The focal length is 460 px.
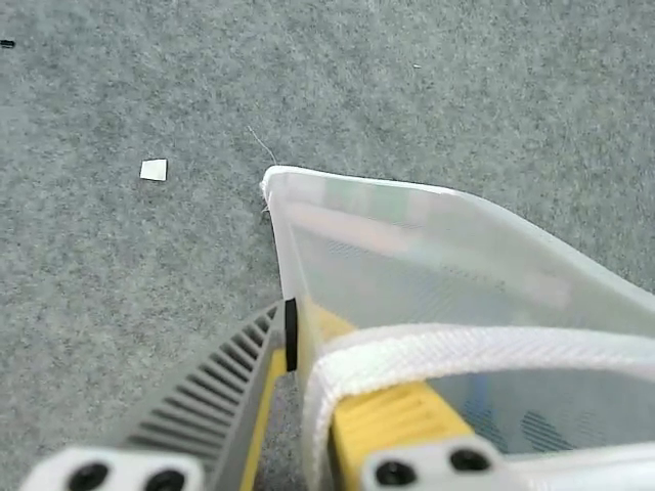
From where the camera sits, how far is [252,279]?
28.3 cm

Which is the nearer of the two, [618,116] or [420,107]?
[420,107]

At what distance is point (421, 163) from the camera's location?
0.306 metres

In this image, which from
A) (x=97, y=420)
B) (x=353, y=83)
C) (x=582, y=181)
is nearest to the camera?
(x=97, y=420)

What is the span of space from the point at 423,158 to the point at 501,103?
0.229 ft

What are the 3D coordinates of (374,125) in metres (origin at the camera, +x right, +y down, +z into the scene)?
(0.037, -0.074, 0.301)

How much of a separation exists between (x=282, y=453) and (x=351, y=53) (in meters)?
0.253

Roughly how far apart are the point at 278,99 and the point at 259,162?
0.135 ft

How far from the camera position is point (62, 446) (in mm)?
260

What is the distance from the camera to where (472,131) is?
0.314 metres

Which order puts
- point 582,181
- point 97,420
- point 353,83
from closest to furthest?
point 97,420
point 353,83
point 582,181

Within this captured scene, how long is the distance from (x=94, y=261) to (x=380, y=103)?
19.9cm

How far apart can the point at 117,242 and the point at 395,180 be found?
0.571ft

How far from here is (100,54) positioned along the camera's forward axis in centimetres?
27.2

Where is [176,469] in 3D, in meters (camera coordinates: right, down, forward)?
(-0.021, 0.034, 0.070)

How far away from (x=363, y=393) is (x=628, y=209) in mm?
330

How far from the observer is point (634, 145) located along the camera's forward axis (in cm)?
33.9

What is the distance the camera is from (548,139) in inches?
12.81

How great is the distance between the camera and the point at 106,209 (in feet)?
0.884

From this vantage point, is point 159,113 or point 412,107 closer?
point 159,113

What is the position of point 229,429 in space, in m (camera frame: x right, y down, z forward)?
(-0.015, 0.033, 0.082)

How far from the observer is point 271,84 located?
290 mm

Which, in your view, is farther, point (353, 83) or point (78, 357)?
point (353, 83)
